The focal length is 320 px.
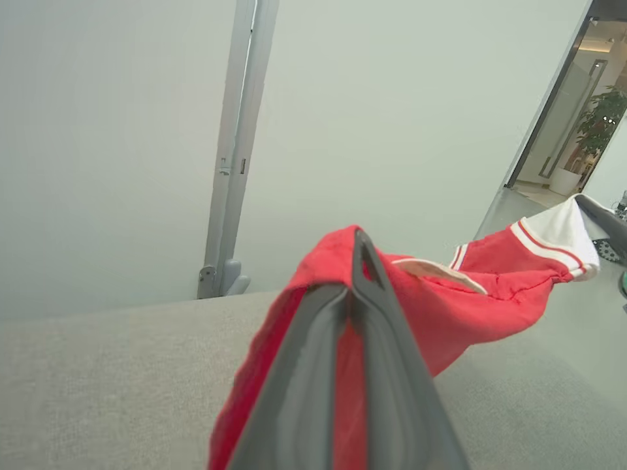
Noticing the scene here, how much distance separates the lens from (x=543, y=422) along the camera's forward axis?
0.420 metres

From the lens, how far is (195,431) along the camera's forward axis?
11.93 inches

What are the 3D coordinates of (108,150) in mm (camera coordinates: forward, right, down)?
(525, -325, -134)

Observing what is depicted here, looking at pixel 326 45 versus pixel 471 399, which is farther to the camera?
pixel 326 45

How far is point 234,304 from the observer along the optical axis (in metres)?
0.466

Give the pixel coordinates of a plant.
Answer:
(599, 124)

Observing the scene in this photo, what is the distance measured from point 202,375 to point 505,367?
0.461 m

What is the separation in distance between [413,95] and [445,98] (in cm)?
9.4

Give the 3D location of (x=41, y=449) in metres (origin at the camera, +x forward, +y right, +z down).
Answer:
(0.261, -0.216, 0.171)

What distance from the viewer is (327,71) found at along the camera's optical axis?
62.6 centimetres

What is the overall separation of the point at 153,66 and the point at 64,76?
11.7 centimetres

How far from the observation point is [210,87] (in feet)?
1.783

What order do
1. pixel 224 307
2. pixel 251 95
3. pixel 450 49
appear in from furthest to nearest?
pixel 450 49
pixel 251 95
pixel 224 307

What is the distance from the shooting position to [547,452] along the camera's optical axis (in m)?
0.377

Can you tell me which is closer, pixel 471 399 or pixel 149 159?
pixel 471 399

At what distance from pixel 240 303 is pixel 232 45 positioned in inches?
16.32

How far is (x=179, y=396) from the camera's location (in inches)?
12.94

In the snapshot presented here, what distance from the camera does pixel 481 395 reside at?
0.435 metres
